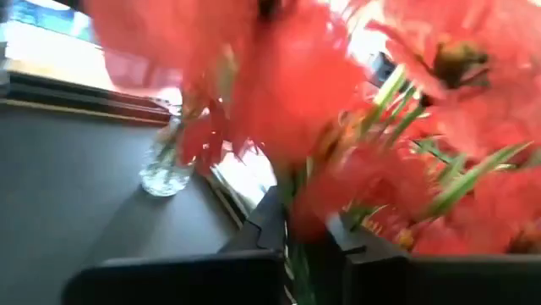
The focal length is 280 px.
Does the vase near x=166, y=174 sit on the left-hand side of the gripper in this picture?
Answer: Yes
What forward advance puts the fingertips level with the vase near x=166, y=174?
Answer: Approximately 26.5 centimetres
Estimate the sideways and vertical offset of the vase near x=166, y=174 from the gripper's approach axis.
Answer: 17.0 centimetres left and 11.3 centimetres down
